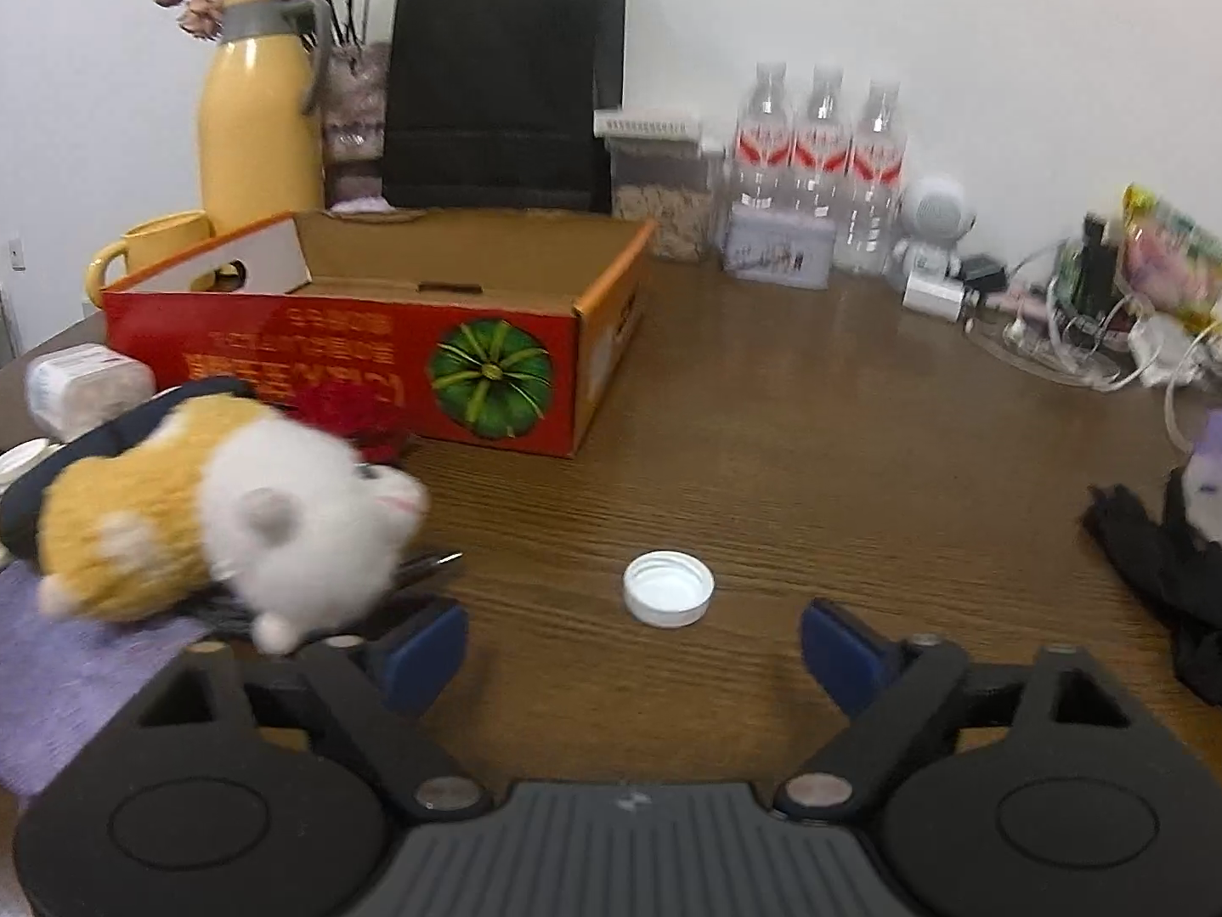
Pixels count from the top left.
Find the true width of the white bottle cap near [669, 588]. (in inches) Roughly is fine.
1 inch
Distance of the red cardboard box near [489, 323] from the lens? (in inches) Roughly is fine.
10 inches
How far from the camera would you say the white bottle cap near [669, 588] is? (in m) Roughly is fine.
0.21 meters
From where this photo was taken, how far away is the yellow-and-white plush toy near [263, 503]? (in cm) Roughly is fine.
14 centimeters
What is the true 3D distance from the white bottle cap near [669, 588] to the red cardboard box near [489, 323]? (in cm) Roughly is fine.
13 centimeters
